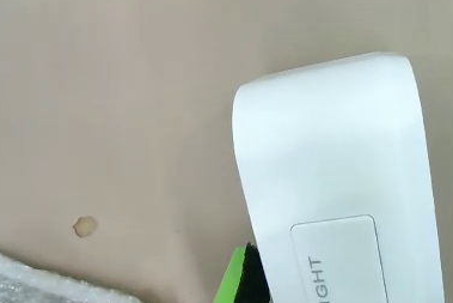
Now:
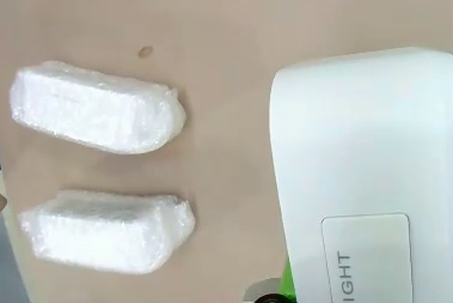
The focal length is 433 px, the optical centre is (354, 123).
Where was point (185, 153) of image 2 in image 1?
out of view
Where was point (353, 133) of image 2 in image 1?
moved
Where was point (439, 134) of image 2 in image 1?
moved
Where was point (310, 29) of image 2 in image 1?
hidden
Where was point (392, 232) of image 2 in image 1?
moved
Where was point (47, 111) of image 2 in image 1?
out of view
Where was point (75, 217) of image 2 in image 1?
out of view
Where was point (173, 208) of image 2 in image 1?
out of view
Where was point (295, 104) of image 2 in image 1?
moved
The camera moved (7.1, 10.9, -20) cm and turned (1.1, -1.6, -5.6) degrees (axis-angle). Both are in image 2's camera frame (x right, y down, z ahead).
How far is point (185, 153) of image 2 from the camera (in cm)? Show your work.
In image 1: out of view, so can't triangulate
Depth by eye ≈ 39.7 cm
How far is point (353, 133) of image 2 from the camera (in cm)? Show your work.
In image 1: it moved, so can't triangulate
Depth by eye ≈ 9.6 cm
